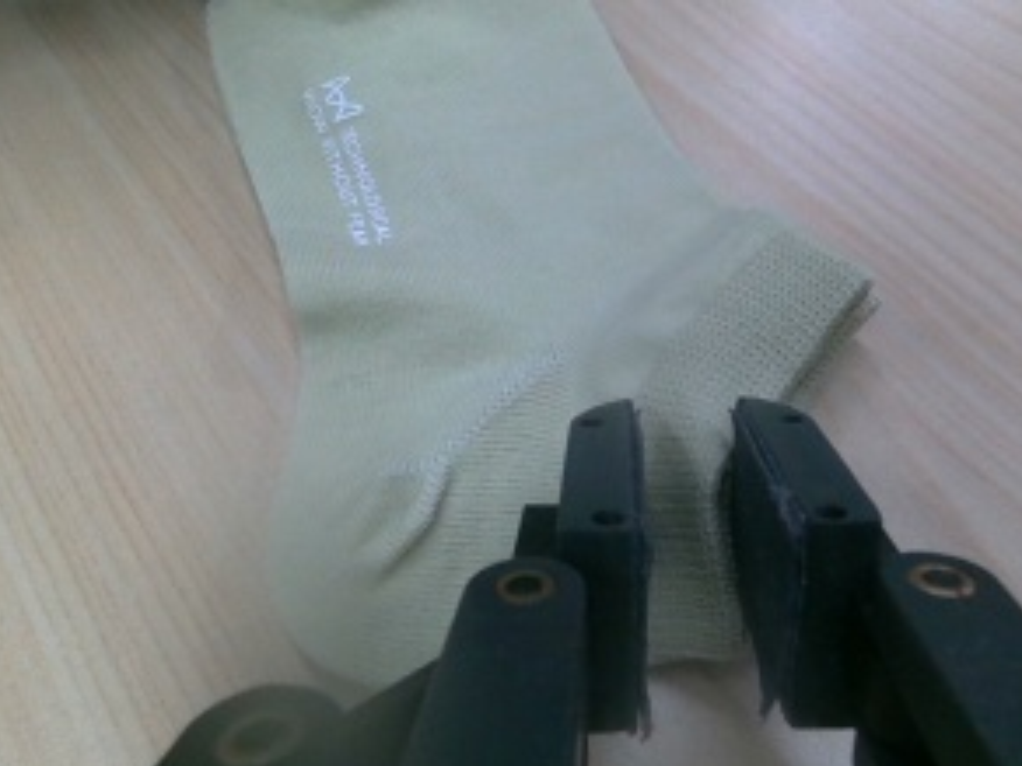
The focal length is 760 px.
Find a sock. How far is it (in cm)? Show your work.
Pixel: (530, 281)
Opposite edges: (302, 342), (867, 296)
Size in the image = √((867 − 302)² + (342 − 296)²) = 567 px
True size ≈ 9.5 cm
Distance = focal length × true size / size in the image = 760 × 9.5 / 567 = 12.7 cm
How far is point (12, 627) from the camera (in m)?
0.109
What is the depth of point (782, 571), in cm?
7.6
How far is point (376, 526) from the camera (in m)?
0.098
